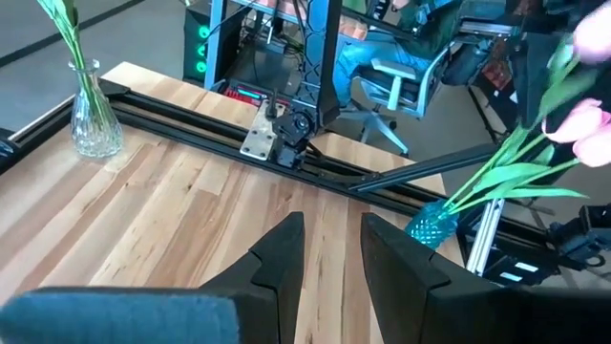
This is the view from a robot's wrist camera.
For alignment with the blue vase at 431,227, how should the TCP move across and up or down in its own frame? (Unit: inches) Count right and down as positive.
[+6.6, +6.6]
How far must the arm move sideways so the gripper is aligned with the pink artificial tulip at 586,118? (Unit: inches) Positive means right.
+8.0
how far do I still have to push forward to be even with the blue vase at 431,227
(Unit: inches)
11.6
